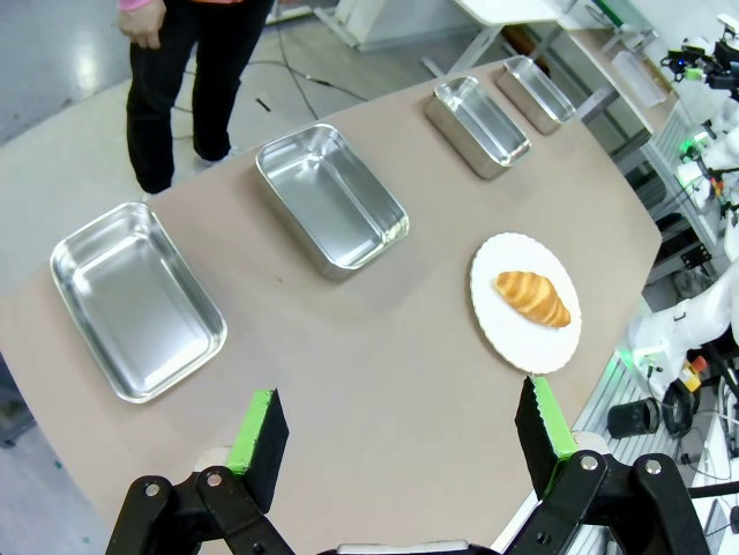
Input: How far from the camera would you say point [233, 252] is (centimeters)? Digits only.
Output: 46.6
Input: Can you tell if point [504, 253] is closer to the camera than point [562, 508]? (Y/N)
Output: N.
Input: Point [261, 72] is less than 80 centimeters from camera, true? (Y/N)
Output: N.
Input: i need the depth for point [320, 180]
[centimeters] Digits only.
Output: 54.5
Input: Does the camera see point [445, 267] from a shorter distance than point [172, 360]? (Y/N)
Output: N.
